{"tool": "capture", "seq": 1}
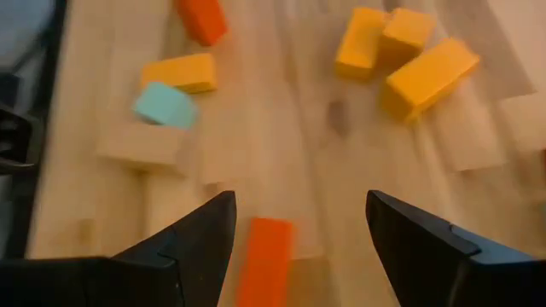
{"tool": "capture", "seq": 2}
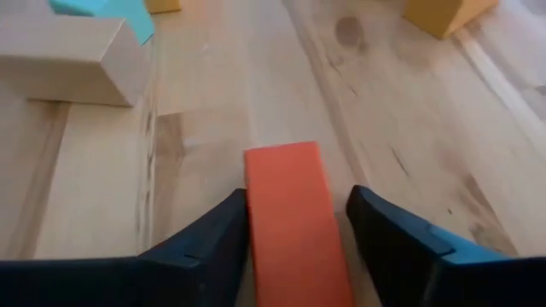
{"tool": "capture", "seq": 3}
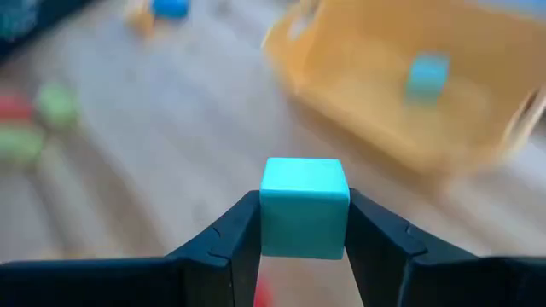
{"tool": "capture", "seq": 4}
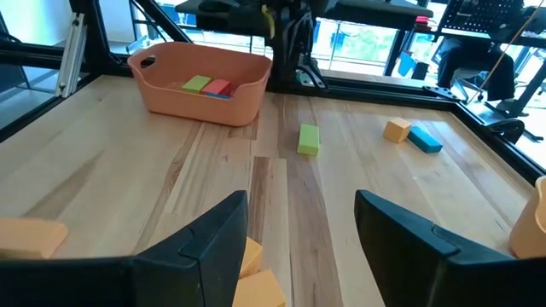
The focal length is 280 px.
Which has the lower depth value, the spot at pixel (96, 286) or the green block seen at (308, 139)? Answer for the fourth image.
The spot at pixel (96, 286).
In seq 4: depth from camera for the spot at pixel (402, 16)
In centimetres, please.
83.9 centimeters.
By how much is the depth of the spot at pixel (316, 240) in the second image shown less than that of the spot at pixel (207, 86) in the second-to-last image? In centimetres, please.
26.3 centimeters.
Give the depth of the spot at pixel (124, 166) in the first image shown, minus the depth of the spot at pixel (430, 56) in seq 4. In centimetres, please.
-232.3 centimeters.
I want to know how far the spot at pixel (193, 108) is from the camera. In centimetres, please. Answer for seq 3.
32.7 centimeters.
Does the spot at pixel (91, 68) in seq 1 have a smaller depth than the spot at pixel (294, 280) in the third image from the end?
No.
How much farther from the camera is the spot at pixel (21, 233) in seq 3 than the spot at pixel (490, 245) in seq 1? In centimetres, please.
21.9 centimeters.
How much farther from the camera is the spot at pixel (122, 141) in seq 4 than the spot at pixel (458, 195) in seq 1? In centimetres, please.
18.4 centimeters.
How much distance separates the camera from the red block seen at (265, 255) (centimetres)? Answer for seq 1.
17.7 centimeters.
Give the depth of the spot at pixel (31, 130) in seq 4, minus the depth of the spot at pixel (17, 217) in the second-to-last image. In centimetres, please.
7.8 centimeters.
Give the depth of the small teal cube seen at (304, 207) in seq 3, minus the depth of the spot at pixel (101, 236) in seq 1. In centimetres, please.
-11.8 centimeters.
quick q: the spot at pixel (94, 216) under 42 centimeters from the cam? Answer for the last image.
Yes.
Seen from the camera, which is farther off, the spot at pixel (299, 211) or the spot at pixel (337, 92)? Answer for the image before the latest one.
The spot at pixel (337, 92).
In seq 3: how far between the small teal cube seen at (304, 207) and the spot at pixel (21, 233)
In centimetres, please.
34.0 centimeters.
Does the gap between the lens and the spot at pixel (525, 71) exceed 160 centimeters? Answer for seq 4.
Yes.
